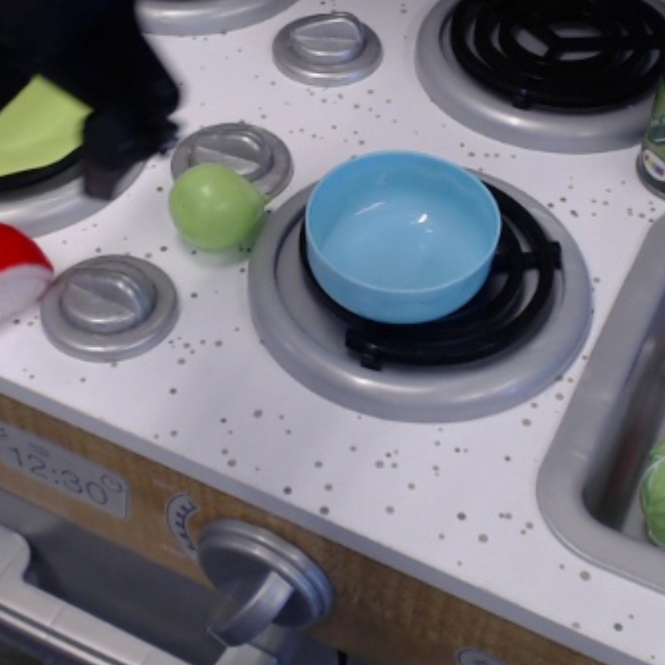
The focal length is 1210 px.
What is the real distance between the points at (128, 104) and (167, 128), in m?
0.014
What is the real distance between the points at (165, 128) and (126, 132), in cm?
1.2
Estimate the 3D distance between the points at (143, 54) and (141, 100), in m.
0.016
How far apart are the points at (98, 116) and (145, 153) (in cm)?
4.8
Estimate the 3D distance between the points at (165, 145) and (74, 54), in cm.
3.9
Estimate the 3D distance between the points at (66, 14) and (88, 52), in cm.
1.5
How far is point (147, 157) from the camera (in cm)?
41.3
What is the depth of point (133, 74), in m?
0.356
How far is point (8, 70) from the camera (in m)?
0.421
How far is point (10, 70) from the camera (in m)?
0.422
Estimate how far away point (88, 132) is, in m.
0.371
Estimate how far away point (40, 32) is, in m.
0.350
